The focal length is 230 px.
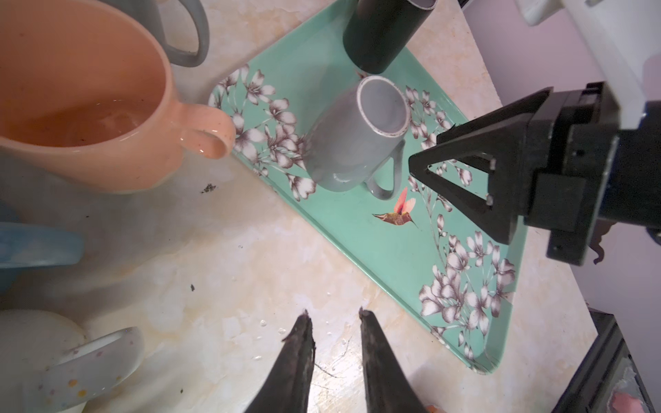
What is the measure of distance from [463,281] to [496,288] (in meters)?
0.07

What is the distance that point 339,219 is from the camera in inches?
10.23

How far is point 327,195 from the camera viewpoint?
0.26 metres

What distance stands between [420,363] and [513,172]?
0.24 m

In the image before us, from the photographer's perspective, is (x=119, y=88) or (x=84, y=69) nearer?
(x=84, y=69)

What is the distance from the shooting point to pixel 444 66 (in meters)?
0.43

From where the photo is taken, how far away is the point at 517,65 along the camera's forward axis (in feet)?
1.66

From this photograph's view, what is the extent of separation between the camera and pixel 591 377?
0.39m

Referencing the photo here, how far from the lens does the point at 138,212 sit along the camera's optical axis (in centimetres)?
19.0

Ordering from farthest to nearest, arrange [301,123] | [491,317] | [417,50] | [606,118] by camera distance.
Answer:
[417,50] > [491,317] > [301,123] > [606,118]

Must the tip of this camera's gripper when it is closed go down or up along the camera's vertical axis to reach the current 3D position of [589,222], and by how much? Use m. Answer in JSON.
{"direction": "up", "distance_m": 0.040}

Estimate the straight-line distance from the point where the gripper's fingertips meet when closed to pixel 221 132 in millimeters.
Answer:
130

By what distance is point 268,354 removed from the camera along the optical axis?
0.20 metres

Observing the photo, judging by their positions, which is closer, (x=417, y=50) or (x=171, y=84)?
(x=171, y=84)

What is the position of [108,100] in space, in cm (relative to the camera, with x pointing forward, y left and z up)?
(18.8, 18.5, 7.4)

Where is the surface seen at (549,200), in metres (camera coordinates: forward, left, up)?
(0.109, -0.102, -0.002)

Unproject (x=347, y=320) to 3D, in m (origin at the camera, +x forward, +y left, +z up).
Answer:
(0.242, -0.014, -0.121)

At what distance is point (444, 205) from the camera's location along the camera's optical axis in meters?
0.33

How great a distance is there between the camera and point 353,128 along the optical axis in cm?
18.3

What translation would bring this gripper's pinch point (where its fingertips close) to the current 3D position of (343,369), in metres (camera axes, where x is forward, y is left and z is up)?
(0.134, -0.009, -0.109)

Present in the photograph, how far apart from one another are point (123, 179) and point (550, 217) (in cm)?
24.6

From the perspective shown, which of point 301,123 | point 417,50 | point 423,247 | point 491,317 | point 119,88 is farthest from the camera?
point 417,50

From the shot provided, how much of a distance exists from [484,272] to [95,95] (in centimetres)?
47.0

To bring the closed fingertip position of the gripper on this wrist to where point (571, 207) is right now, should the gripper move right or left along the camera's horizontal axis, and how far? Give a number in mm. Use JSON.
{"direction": "right", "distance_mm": 108}

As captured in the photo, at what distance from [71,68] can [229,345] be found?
220 millimetres

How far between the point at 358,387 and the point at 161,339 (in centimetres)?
18.3

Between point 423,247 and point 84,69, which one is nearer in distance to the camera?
point 84,69
